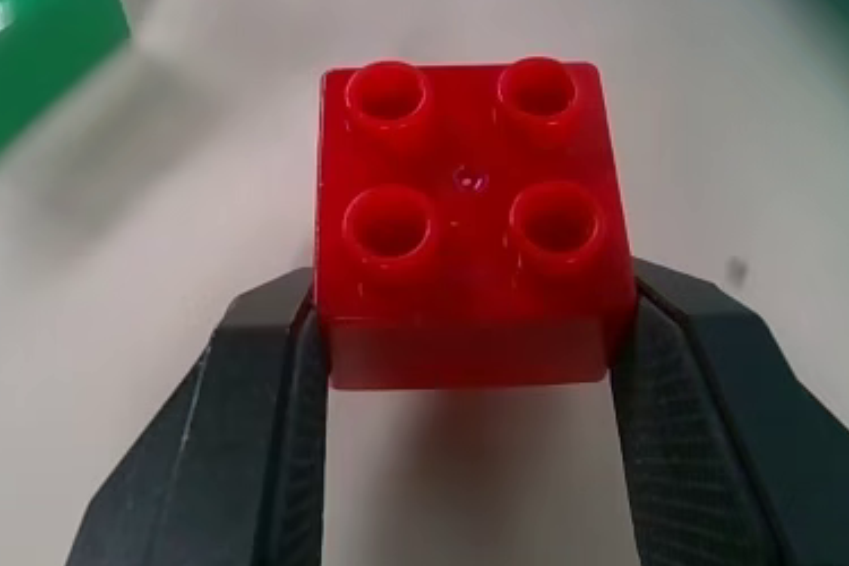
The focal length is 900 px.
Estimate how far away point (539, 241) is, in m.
0.09
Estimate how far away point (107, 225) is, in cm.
12.8
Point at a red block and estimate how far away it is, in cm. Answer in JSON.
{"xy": [472, 252], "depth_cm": 8.7}
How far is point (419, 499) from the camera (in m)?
0.10
